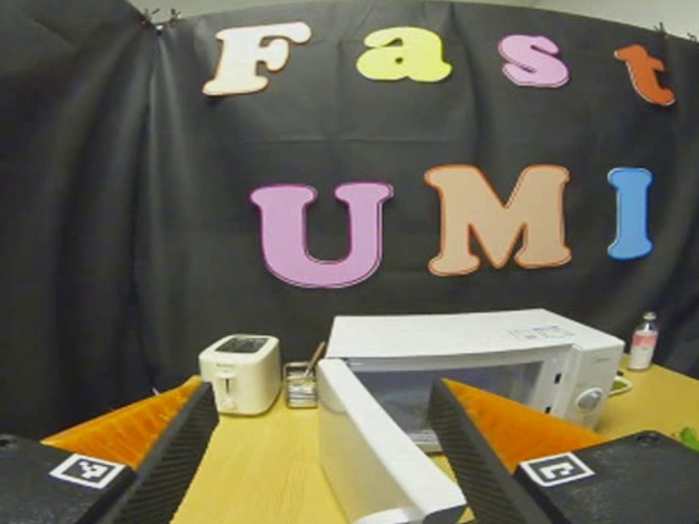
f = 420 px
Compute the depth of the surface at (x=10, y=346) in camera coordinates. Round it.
~0.53 meters
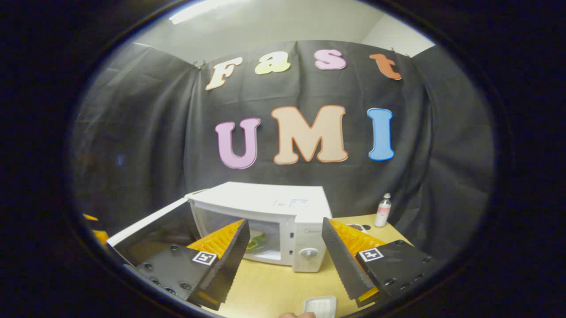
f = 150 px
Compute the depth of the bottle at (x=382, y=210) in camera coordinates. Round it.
~0.53 meters
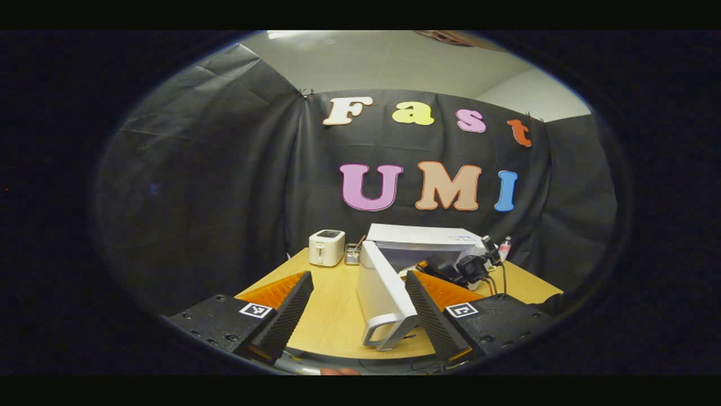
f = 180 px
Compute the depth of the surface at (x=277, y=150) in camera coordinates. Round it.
~0.81 meters
